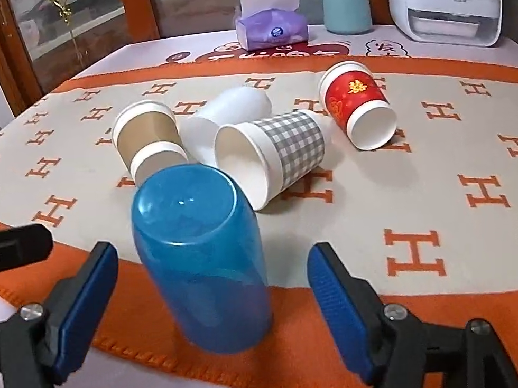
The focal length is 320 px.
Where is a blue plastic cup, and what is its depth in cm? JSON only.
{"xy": [201, 262], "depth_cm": 12.5}
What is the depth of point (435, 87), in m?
0.37
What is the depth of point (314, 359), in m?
0.15
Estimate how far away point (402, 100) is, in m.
0.36
